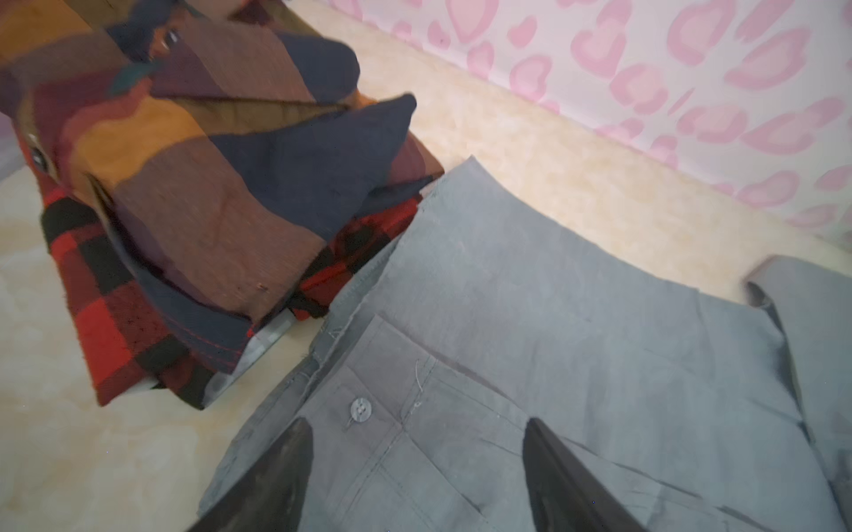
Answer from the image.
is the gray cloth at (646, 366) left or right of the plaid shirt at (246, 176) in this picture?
right

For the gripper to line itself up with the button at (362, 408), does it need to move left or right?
left

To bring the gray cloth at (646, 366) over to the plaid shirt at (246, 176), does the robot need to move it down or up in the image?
up

